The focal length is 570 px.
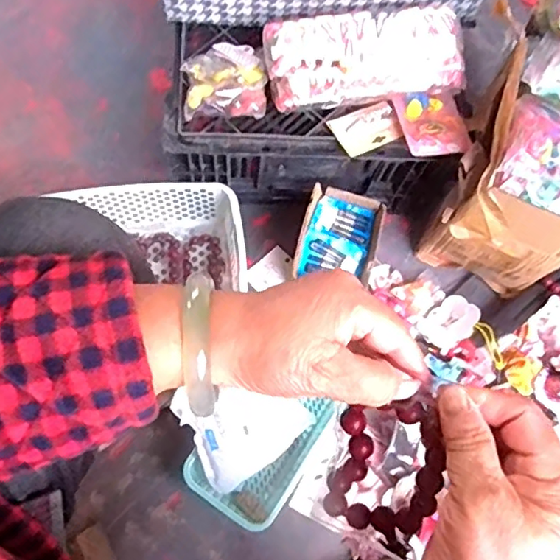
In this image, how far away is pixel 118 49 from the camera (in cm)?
94.3

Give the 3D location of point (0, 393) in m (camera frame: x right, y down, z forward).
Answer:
(-0.128, 0.052, 0.259)

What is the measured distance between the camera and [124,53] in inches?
37.02

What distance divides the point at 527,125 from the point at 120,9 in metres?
0.705

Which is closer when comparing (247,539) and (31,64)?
(247,539)

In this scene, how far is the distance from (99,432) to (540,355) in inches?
27.59

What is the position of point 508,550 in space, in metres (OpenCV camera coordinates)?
(0.098, 0.116, 0.243)

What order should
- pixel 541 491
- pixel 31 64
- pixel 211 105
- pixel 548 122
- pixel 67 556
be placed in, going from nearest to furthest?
pixel 541 491 → pixel 67 556 → pixel 548 122 → pixel 211 105 → pixel 31 64

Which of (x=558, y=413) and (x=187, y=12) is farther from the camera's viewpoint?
(x=558, y=413)

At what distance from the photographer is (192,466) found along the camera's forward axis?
0.716 metres

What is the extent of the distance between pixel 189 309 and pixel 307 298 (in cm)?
6.0

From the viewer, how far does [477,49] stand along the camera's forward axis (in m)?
0.997

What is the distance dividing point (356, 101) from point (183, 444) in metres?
0.501

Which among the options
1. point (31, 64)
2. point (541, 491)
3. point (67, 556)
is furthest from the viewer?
point (31, 64)

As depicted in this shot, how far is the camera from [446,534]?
255mm

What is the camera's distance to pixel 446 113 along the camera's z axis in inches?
27.95

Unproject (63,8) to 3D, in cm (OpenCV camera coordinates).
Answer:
(-37.1, -46.4, 96.9)

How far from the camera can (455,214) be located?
674 mm

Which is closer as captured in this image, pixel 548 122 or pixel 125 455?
pixel 548 122

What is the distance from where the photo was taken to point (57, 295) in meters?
0.269

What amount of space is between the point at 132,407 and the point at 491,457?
0.567ft

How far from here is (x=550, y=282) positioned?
32.01 inches

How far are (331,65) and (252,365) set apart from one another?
19.08 inches
